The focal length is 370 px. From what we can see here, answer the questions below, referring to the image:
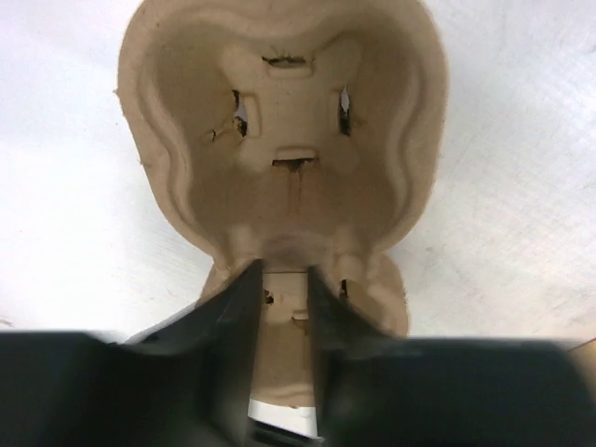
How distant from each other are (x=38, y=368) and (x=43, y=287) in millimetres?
313

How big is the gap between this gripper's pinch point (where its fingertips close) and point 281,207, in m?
0.03

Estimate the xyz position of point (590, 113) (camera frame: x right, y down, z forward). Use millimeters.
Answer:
(139, -54, 171)

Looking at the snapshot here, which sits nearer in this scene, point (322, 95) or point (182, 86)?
point (182, 86)

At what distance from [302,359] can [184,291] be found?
0.15m

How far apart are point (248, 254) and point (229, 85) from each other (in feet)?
0.21

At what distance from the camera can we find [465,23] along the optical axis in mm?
155

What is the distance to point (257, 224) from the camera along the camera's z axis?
145mm

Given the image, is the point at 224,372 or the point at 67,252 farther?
the point at 67,252

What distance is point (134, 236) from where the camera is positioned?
245mm

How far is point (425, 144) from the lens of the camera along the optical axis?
11.1 cm

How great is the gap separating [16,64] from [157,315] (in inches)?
7.52

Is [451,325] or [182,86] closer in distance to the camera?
[182,86]

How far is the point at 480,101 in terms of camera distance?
0.568ft

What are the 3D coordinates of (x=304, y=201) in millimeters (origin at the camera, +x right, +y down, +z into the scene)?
(4, -11, 151)

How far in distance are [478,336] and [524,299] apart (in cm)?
4.6

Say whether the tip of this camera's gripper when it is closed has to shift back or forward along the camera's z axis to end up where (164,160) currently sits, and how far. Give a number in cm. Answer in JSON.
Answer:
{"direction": "back", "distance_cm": 2.9}

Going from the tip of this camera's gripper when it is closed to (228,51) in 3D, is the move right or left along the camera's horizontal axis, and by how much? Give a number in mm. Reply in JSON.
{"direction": "left", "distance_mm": 18}

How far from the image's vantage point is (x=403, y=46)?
10.2cm

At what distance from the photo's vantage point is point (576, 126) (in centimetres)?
17.5

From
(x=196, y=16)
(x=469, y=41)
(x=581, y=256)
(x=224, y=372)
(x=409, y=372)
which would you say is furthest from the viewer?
(x=581, y=256)

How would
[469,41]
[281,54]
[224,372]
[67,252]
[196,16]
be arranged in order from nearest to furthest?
1. [224,372]
2. [196,16]
3. [281,54]
4. [469,41]
5. [67,252]

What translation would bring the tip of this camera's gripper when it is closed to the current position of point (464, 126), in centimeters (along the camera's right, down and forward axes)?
(8.9, -6.8, 3.2)

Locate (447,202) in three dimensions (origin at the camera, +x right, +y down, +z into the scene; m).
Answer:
(0.086, -0.014, 0.207)

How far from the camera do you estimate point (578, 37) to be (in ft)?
0.51

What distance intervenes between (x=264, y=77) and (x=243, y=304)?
0.278ft

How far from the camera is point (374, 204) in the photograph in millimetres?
133
